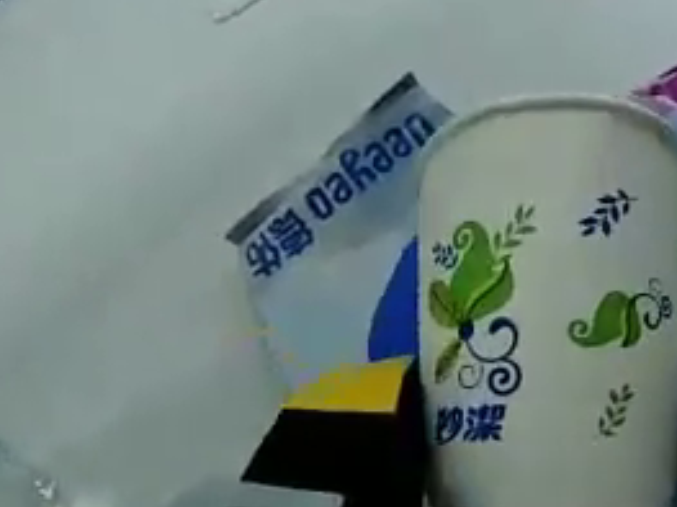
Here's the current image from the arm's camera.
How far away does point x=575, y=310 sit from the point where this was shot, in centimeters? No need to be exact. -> 9 centimeters.
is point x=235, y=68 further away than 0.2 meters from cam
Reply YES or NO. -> YES.
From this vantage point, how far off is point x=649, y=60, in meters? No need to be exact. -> 0.21 meters.
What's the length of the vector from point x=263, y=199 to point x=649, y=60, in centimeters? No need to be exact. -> 19 centimeters.
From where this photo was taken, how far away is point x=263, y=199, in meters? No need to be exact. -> 0.22 meters.
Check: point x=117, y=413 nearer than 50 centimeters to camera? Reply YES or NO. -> YES.
